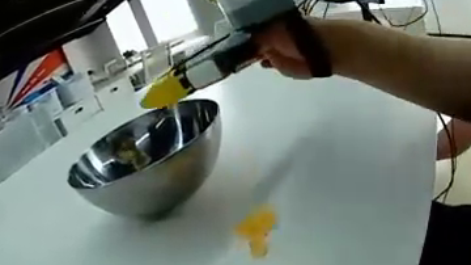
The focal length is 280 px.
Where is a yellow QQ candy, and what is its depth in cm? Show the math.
Pixel: (258, 230)
Edges: (246, 242), (276, 220)
Apparent span = √((276 − 246)² + (242 − 220)²) = 37 px
Physical span ≈ 3.6 cm
Distance from the camera = focal length × physical span / apparent span = 280 × 3.6 / 37 = 27.2 cm
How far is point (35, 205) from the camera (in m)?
0.55
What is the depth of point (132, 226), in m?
0.34
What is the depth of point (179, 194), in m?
0.29
